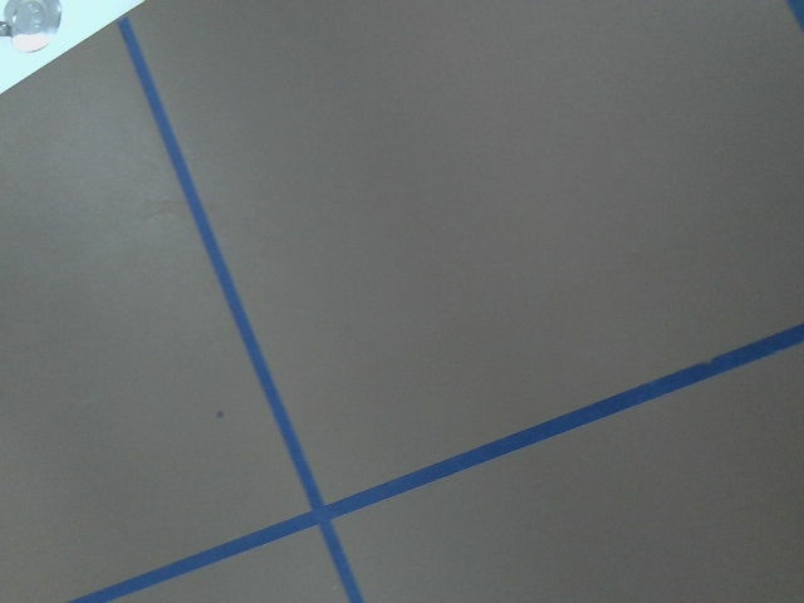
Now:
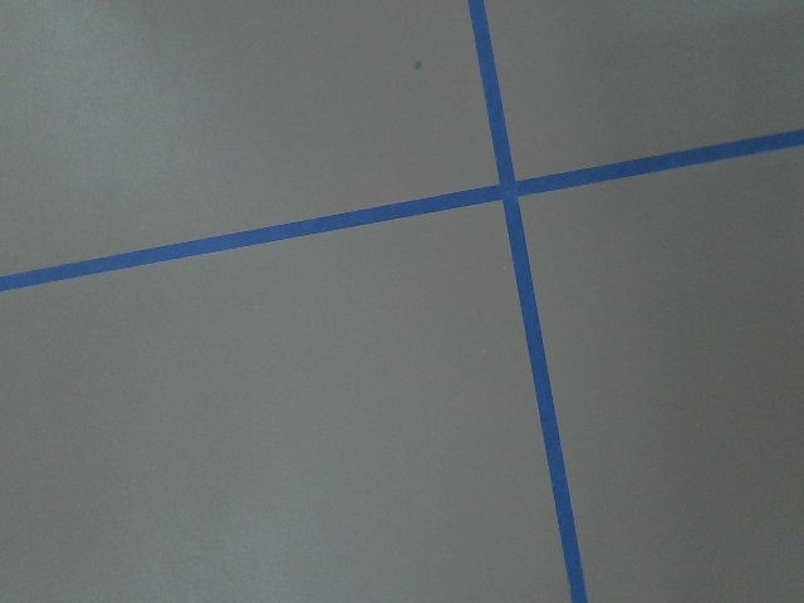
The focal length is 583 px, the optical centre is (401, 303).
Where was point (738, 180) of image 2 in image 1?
[524, 471]
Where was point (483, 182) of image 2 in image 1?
[294, 513]
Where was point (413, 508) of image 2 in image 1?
out of view
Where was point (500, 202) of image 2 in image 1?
[315, 527]
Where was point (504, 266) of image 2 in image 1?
[333, 588]
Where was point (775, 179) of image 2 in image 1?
[560, 464]
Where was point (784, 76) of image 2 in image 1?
[543, 360]
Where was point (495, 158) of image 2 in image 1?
[302, 487]
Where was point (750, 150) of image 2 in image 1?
[528, 439]
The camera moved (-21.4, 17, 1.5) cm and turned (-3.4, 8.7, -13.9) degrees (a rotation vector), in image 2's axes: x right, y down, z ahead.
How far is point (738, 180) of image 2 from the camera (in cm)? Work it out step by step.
Match in image 1: (524, 471)
Lens distortion: small
Without the rotation = (524, 471) rotated by (3.4, -8.7, 13.9) degrees = (395, 445)
Shift in x = 395 − 738 = -343 px
Pixels from centre = 395 − 401 = -6 px
Depth = (focal length × move right − pixels from centre × move ahead) / shift = (583 × (-21.4) − (-6) × 1.5) / (-343) = (-12476.2 − (-9)) / (-343) = -12467.2 / (-343) = 36.3 cm
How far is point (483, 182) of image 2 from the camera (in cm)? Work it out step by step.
Match in image 1: (294, 513)
Lens distortion: small
Without the rotation = (294, 513) rotated by (3.4, -8.7, 13.9) degrees = (157, 440)
Shift in x = 157 − 483 = -326 px
Pixels from centre = 157 − 401 = -244 px
Depth = (focal length × move right − pixels from centre × move ahead) / shift = (583 × (-21.4) − (-244) × 1.5) / (-326) = (-12476.2 − (-366)) / (-326) = -12110.2 / (-326) = 37.1 cm
